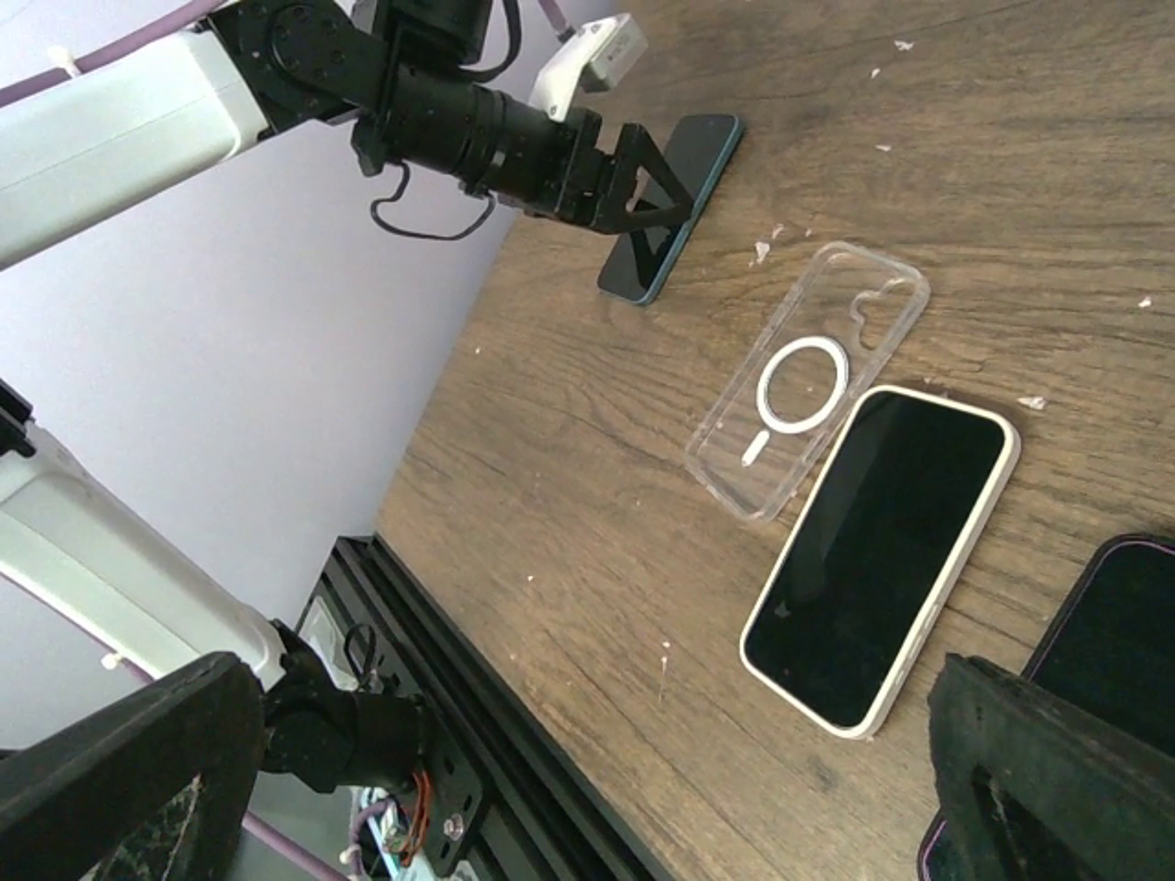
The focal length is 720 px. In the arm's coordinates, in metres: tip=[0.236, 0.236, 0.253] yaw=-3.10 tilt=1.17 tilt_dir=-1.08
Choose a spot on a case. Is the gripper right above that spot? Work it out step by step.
Case: at (841, 320)
Spot straight below the gripper: (1113, 807)
Offset right in the picture ≈ -0.048 m
Offset up in the picture ≈ 0.235 m
Picture right, in the arm's axes = (cos(yaw), sin(yaw)) = (cos(-3.10), sin(-3.10)) = (-0.999, -0.042)
Picture up, in the arm's axes = (-sin(yaw), cos(yaw)) = (0.042, -0.999)
Move = offset right × picture right + offset up × picture up = -0.048 × (-0.999, -0.042) + 0.235 × (0.042, -0.999) = (0.058, -0.233) m
Goal = tip + move = (0.236, 0.236) + (0.058, -0.233) = (0.294, 0.003) m
Length of the move = √(0.058² + (-0.233)²) = 0.240 m
Lined up (within 0.02 m)? 0.240 ≥ 0.02, so no
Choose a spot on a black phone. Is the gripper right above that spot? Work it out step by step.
Black phone: at (1104, 656)
Spot straight below the gripper: (1113, 807)
Offset right in the picture ≈ 0.016 m
Offset up in the picture ≈ 0.044 m
Picture right, in the arm's axes = (cos(yaw), sin(yaw)) = (cos(-3.10), sin(-3.10)) = (-0.999, -0.042)
Picture up, in the arm's axes = (-sin(yaw), cos(yaw)) = (0.042, -0.999)
Move = offset right × picture right + offset up × picture up = 0.016 × (-0.999, -0.042) + 0.044 × (0.042, -0.999) = (-0.014, -0.045) m
Goal = tip + move = (0.236, 0.236) + (-0.014, -0.045) = (0.222, 0.191) m
Length of the move = √((-0.014)² + (-0.045)²) = 0.047 m
Lined up (within 0.02 m)? 0.047 ≥ 0.02, so no
